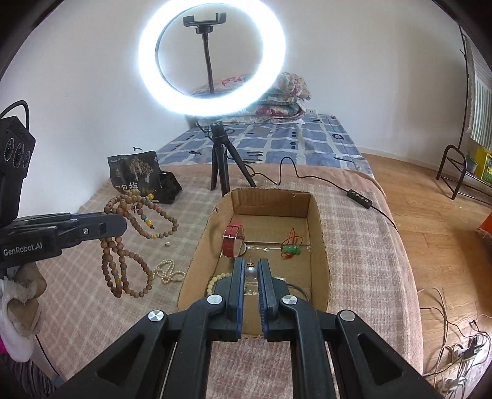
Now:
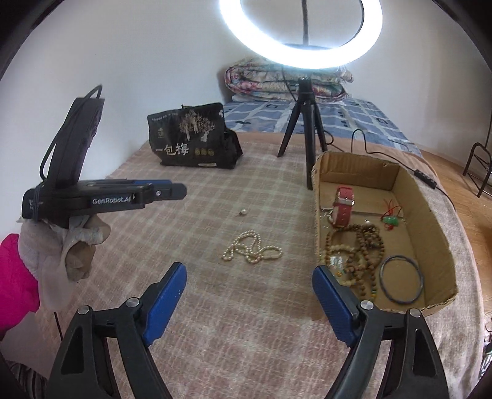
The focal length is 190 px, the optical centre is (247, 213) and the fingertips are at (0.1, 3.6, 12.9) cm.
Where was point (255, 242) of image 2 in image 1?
[169, 268]
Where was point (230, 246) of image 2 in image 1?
[153, 270]
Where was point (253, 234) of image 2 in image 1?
[170, 261]
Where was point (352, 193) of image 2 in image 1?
[237, 230]
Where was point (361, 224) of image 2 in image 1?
[257, 254]
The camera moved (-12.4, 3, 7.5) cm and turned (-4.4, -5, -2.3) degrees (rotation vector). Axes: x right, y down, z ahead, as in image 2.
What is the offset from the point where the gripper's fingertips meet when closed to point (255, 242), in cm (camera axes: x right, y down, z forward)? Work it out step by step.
In image 1: (169, 268)
Lens distortion: too large to triangulate
Estimated depth ≈ 25.4 cm
Right of the camera = (x - centre x) × depth / focal length = (255 - 247) × 25.4 / 190 = 1.1 cm
Down from the camera = (y - centre y) × depth / focal length = (242 - 213) × 25.4 / 190 = 3.9 cm
Offset = (right, down, depth) - fingertips = (1.1, 3.9, 25.4) - (0.1, 3.6, 12.9) = (1.0, 0.3, 12.5) cm
Between the fingers? no
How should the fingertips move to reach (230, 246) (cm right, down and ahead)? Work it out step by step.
In image 1: (153, 270)
Lens distortion: too large to triangulate
Estimated depth ≈ 25.0 cm
Right of the camera ≈ -2.3 cm
Down from the camera ≈ 4.5 cm
Offset = (right, down, depth) - fingertips = (-2.3, 4.5, 25.0) - (0.1, 3.6, 12.9) = (-2.4, 0.9, 12.1) cm
Between the fingers? no
